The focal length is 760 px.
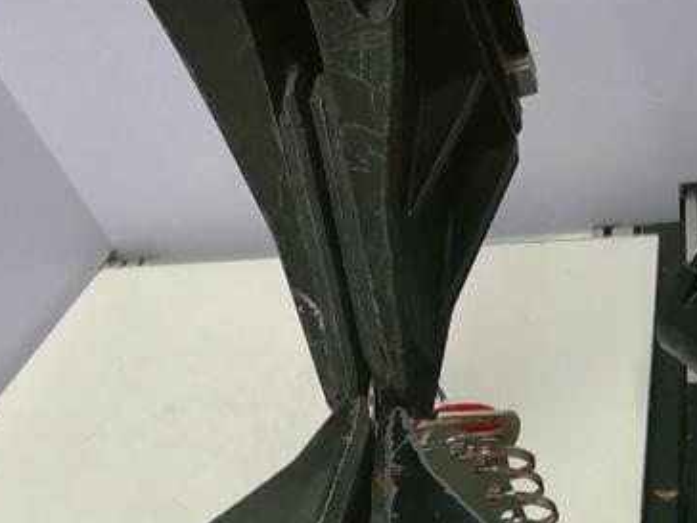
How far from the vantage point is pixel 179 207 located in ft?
3.224

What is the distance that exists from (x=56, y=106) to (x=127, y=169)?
0.346 ft

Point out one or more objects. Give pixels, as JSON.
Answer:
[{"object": "chain", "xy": [489, 476]}]

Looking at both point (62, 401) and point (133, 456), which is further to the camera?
point (62, 401)

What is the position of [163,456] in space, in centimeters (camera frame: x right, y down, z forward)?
(-17.2, 18.2, 69.9)

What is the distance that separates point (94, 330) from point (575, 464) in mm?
600

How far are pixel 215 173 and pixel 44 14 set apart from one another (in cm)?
24.2

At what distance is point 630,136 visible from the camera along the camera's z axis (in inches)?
28.61

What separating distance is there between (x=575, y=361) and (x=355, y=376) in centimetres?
51.3

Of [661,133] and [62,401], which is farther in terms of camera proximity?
[62,401]

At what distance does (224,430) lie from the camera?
70.2cm

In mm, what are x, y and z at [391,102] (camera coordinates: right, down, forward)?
(8, -28, 139)

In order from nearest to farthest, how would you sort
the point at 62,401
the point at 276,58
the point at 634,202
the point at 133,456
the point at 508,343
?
the point at 276,58, the point at 508,343, the point at 133,456, the point at 634,202, the point at 62,401

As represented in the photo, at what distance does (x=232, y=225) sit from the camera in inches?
38.32

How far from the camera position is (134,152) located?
0.944 m

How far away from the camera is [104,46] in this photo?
0.857m

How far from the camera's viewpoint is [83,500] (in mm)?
689

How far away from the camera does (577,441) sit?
558mm
